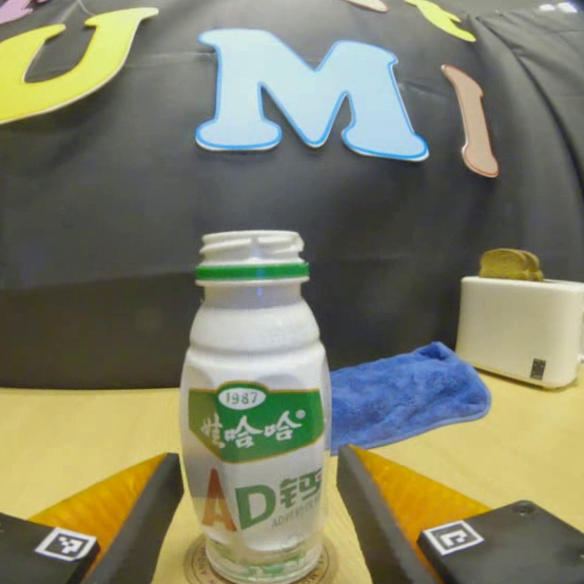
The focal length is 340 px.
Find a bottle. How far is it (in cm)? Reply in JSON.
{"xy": [254, 408], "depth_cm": 9.8}
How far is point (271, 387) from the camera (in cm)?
9.9
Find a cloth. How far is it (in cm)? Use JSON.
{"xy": [409, 392], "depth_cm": 34.7}
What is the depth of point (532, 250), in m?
0.577
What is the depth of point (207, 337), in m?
0.105
